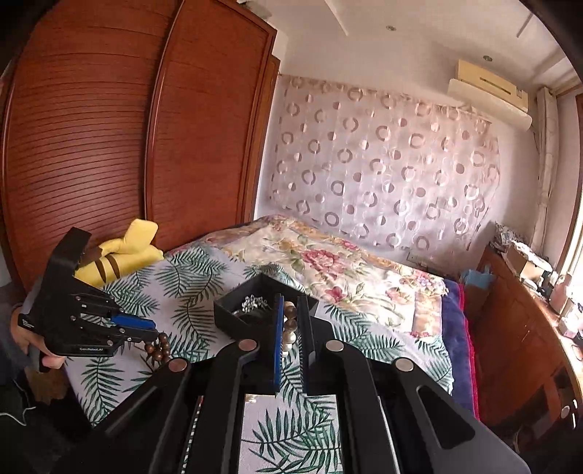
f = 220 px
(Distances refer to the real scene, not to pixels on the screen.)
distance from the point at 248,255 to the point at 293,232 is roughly 474mm
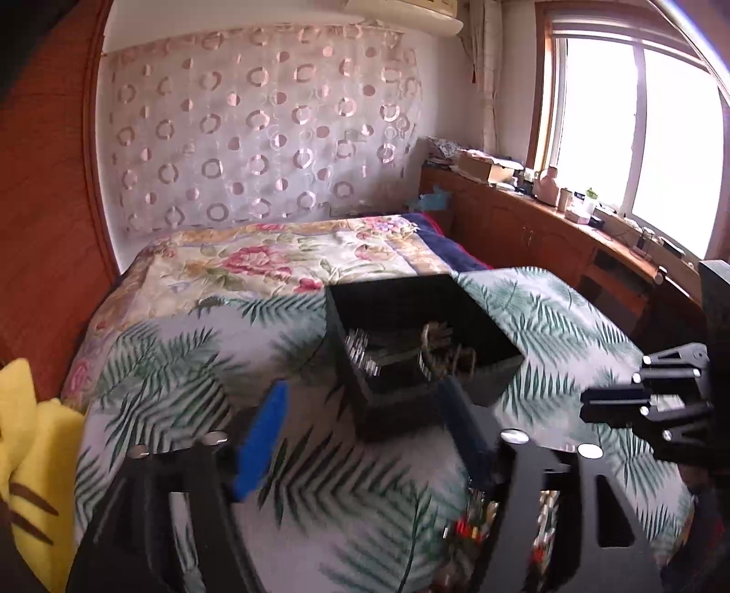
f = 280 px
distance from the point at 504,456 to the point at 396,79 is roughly 2308mm
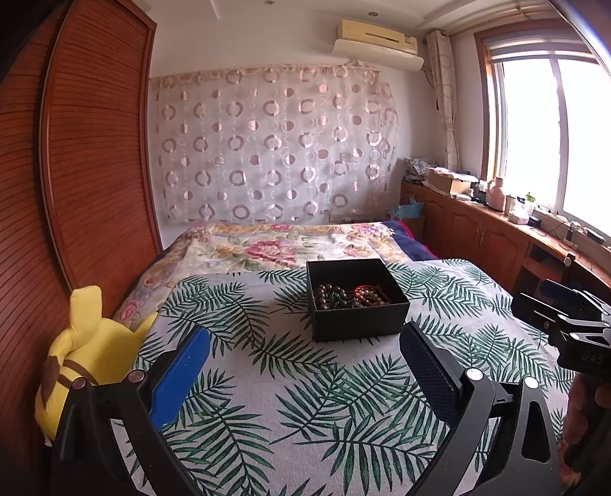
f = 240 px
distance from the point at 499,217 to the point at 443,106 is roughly 1273mm
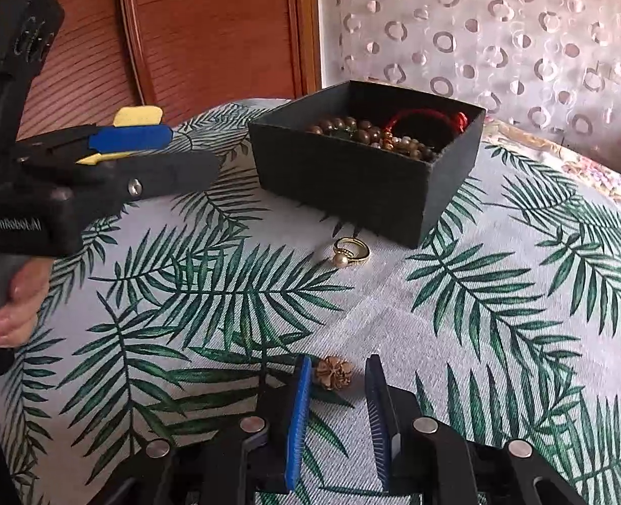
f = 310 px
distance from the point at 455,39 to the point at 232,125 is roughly 1866mm
